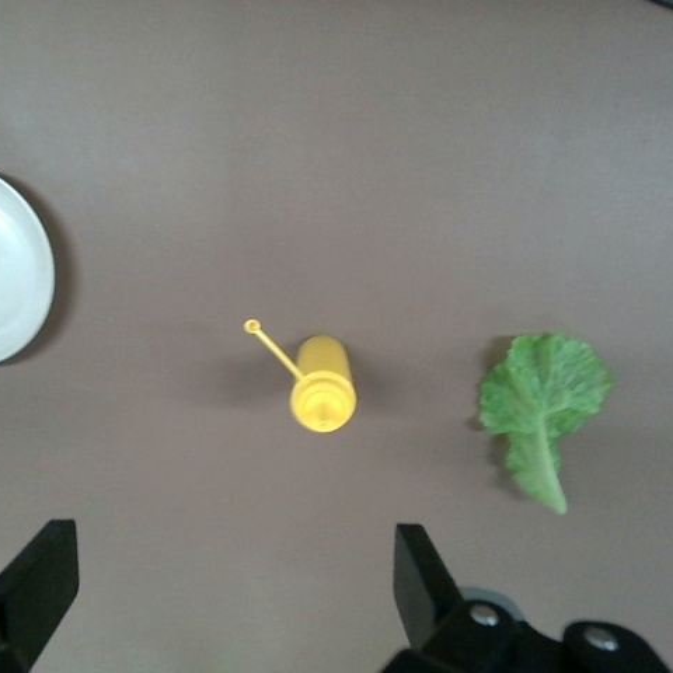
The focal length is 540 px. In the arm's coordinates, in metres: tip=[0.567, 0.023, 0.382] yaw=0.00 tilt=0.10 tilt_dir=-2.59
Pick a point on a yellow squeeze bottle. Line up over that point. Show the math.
Yellow squeeze bottle: at (321, 386)
Where the gripper would land: (288, 361)
Error right in the image ≈ 0.025 m
Error up in the image ≈ -0.015 m
Image right, in the arm's axes = (cos(yaw), sin(yaw)) = (cos(0.00), sin(0.00)) = (1.000, 0.000)
Image up, in the arm's axes = (-sin(yaw), cos(yaw)) = (0.000, 1.000)
Move = error right × image right + error up × image up = 0.025 × (1.000, 0.000) + (-0.015) × (0.000, 1.000) = (0.025, -0.015) m
New position = tip + move = (0.567, 0.023) + (0.025, -0.015) = (0.592, 0.008) m
Length of the move = √(0.025² + (-0.015)²) = 0.029 m
Already lined up (within 0.02 m)? 0.029 ≥ 0.02, so no
